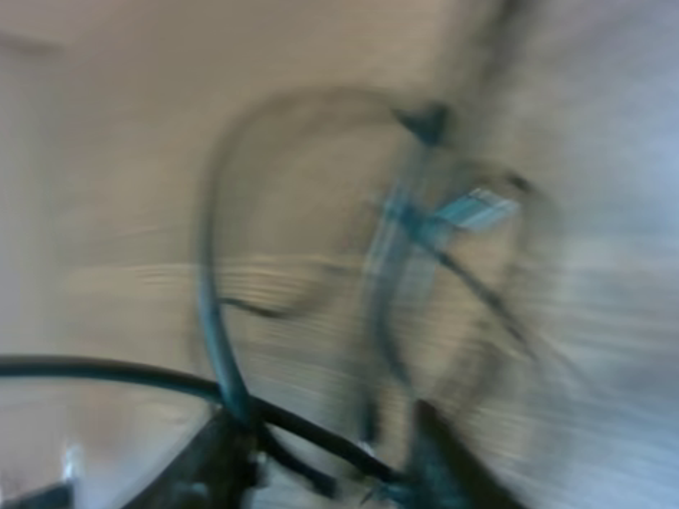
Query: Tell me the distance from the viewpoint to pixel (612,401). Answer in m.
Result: 0.206 meters.
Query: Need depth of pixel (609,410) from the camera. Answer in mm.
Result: 207 millimeters.
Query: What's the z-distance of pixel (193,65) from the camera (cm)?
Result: 46.8 centimeters.
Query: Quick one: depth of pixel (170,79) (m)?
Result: 0.506 meters.
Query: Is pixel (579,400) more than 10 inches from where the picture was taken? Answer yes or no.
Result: No.
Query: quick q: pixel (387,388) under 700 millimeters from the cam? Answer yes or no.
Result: Yes.
